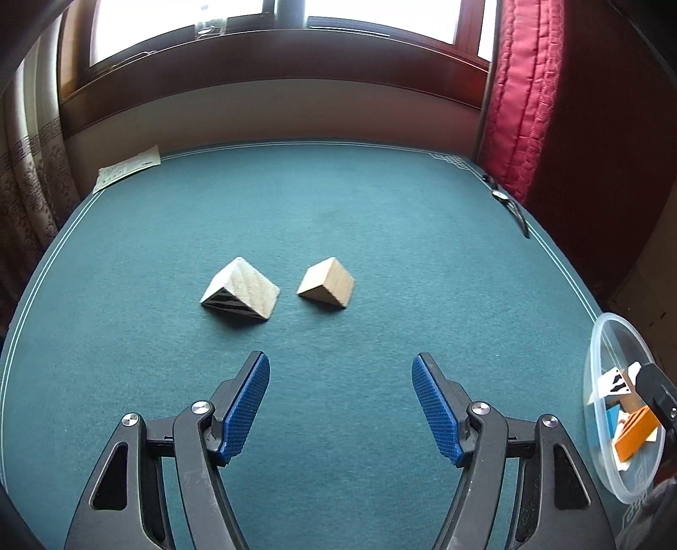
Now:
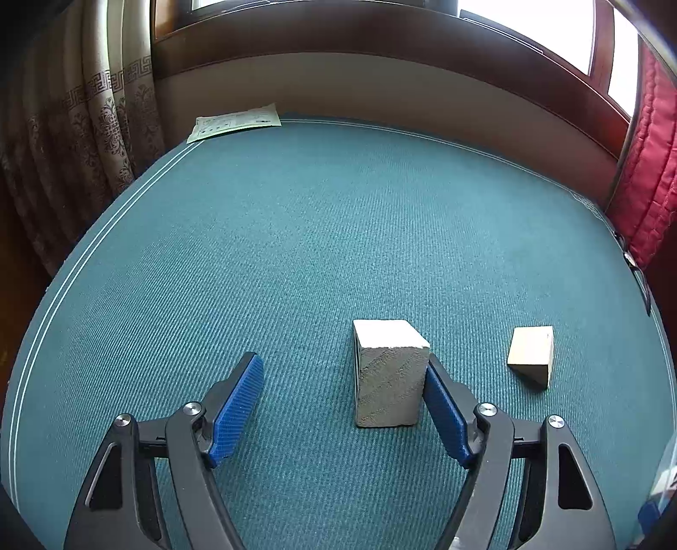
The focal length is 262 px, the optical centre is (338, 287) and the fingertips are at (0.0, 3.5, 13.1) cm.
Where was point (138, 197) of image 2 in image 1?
[63, 244]
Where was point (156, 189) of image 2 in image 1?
[76, 235]
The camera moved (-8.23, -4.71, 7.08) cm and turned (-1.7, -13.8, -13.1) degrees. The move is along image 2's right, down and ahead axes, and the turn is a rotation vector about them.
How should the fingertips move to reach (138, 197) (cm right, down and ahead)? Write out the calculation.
In image 1: (63, 244)
Lens distortion: too large to triangulate
Depth ≈ 20.9 cm
Right of the camera ≈ -21.6 cm
Down from the camera ≈ -9.7 cm
From the fingertips = (right, down, depth) − fingertips = (-21.6, -9.7, 20.9) − (0.0, 3.5, 13.1) = (-21.6, -13.2, 7.8) cm
Is that point where the fingertips would close? no
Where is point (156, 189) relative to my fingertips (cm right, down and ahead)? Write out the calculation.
In image 1: (76, 235)
Lens distortion: too large to triangulate
Depth ≈ 21.7 cm
Right of the camera ≈ -19.6 cm
Down from the camera ≈ -10.6 cm
From the fingertips = (right, down, depth) − fingertips = (-19.6, -10.6, 21.7) − (0.0, 3.5, 13.1) = (-19.6, -14.1, 8.6) cm
Is that point where the fingertips would close? no
